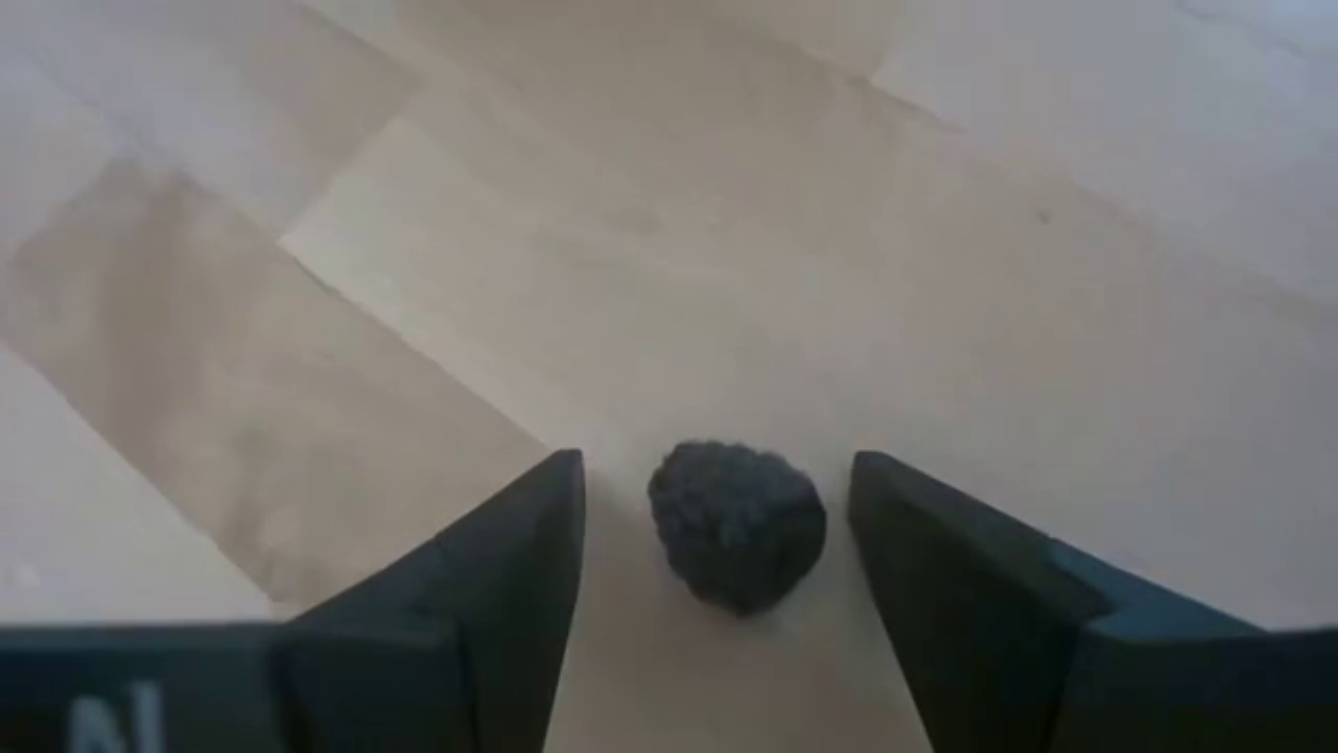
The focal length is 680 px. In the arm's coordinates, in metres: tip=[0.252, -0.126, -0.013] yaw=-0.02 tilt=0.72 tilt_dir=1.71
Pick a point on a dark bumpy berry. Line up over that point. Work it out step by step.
Dark bumpy berry: pixel (736, 521)
Spot straight below the gripper: (735, 493)
Offset right in the picture ≈ 0.000 m
Offset up in the picture ≈ -0.006 m
Picture right, in the arm's axes = (cos(yaw), sin(yaw)) = (cos(-0.02), sin(-0.02)) = (1.000, -0.020)
Picture up, in the arm's axes = (-sin(yaw), cos(yaw)) = (0.020, 1.000)
Move = offset right * picture right + offset up * picture up = 0.000 * (1.000, -0.020) + (-0.006) * (0.020, 1.000) = (0.000, -0.006) m
Target = tip + move = (0.252, -0.126) + (0.000, -0.006) = (0.252, -0.132) m
Length of the move = sqrt(0.000^2 + (-0.006)^2) = 0.006 m
Lined up to begin with (within 0.02 m)? 0.006 < 0.02, so yes
